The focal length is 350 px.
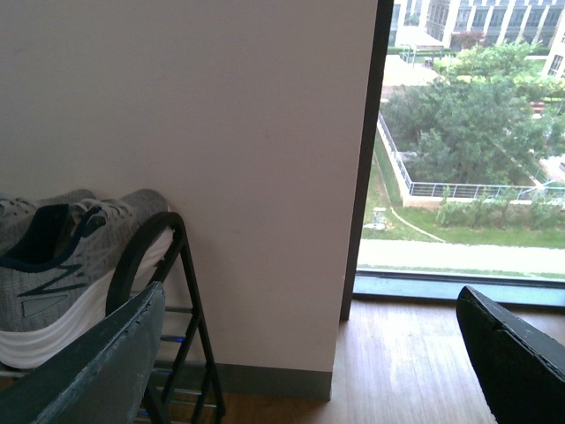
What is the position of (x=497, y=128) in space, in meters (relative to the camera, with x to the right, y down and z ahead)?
(0.507, -0.207, 0.823)

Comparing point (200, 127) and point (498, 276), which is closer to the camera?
point (200, 127)

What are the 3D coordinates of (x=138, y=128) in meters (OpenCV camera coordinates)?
(-0.192, -0.117, 0.465)

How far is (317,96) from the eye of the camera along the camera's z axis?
43.4 centimetres

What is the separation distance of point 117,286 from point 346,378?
28.40 inches

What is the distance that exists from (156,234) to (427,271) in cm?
91.3

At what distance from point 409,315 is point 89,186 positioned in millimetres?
941

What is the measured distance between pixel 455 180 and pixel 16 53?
0.928 metres

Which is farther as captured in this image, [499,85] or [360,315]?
[360,315]

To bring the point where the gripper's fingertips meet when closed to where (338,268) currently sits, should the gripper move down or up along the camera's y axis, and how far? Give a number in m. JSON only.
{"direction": "down", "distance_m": 0.064}

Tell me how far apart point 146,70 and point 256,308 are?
419 millimetres

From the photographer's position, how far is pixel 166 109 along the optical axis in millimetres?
451

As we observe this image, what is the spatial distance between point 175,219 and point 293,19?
0.972 ft

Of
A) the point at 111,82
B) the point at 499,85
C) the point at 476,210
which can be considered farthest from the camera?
the point at 476,210

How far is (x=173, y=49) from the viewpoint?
0.415 meters

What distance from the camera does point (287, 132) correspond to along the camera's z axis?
1.511ft

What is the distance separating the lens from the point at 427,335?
3.303 ft

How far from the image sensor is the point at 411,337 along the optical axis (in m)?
0.998

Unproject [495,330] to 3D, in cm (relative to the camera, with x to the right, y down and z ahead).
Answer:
(5.0, 2.7, 8.2)

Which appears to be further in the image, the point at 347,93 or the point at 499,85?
the point at 499,85

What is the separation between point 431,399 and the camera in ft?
2.714

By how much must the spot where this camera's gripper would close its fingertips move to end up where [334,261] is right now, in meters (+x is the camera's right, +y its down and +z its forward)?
(0.075, 0.051, 0.470)

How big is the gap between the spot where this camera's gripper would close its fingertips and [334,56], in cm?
37.5

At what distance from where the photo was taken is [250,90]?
43.6cm

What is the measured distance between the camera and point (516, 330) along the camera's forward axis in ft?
0.256

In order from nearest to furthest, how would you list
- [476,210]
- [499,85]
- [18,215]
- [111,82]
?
[18,215] → [111,82] → [499,85] → [476,210]

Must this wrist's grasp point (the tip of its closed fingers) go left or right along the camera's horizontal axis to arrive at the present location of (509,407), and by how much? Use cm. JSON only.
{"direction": "right", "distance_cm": 4.2}
